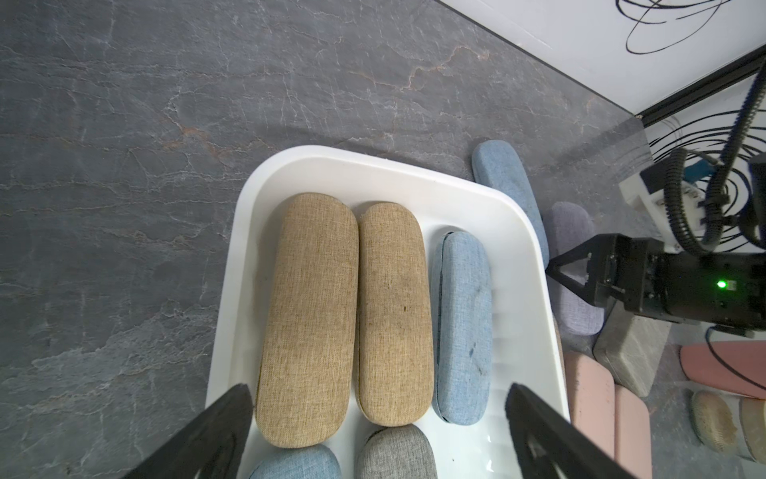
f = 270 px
| the storage box at pixel (527, 248) forward distance from tips along the tool axis (centimeters) | 15.3 |
| the tan case at pixel (306, 315) forward distance from tips along the tool axis (centimeters) | 7.5 |
| the tan case at pixel (306, 315) horizontal offset from tool tip (centimeters; count right as positive) | -4.9 |
